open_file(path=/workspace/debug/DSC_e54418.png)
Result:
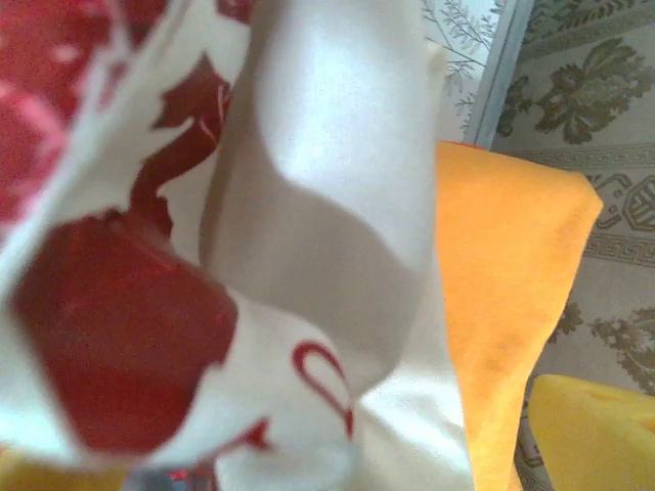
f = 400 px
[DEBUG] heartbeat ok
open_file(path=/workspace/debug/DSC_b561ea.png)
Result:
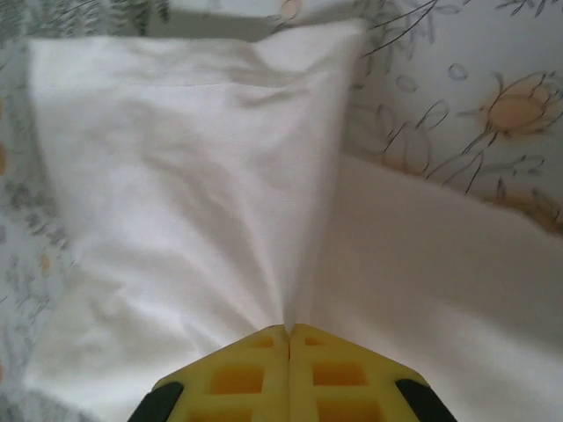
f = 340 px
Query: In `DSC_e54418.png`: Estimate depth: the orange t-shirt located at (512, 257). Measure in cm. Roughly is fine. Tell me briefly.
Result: About 17 centimetres.
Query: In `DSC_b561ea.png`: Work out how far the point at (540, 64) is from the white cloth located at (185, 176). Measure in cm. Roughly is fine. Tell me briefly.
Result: 13 centimetres or so.
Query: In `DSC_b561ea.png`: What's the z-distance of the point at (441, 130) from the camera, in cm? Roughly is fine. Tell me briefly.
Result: It's roughly 11 centimetres from the lens.
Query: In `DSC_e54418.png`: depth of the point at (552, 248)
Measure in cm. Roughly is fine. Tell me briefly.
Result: Around 18 centimetres.
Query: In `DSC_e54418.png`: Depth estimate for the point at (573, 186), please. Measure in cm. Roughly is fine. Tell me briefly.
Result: 18 centimetres from the camera.
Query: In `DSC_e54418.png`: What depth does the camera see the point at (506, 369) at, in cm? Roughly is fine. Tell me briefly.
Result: 18 centimetres, roughly.
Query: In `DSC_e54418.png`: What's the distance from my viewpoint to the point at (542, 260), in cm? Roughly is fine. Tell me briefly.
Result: It's 17 centimetres away.
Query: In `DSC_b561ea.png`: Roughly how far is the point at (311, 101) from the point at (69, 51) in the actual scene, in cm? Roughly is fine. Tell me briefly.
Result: Approximately 12 centimetres.
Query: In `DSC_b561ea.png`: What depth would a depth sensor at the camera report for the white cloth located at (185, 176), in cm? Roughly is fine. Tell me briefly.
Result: Estimated at 14 centimetres.
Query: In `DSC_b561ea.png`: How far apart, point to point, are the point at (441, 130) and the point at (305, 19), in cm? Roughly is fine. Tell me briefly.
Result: They're about 7 centimetres apart.
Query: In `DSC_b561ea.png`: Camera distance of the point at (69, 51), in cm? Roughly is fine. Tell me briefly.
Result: Roughly 15 centimetres.
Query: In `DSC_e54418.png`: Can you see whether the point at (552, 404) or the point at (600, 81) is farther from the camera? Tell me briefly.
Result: the point at (600, 81)
